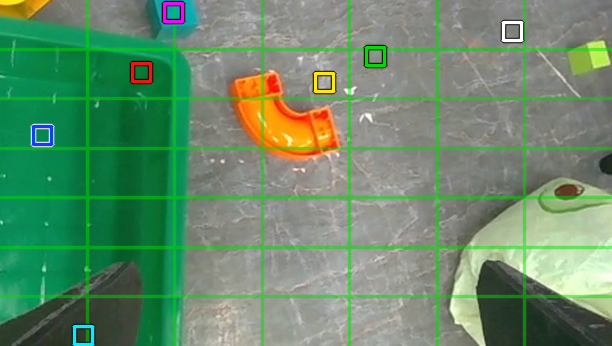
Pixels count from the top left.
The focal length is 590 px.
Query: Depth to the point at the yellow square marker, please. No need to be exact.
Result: Roughly 18 inches from the viewpoint.
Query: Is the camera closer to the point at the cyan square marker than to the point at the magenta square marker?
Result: Yes
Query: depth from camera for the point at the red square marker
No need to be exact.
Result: The point at the red square marker sits about 14 inches away.
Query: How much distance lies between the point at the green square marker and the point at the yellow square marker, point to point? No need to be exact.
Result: Roughly 2 inches.
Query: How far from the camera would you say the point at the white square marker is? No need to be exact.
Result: It's 21 inches away.
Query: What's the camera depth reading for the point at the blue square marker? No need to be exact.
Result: Around 14 inches.
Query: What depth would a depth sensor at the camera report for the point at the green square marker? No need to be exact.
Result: Estimated at 19 inches.
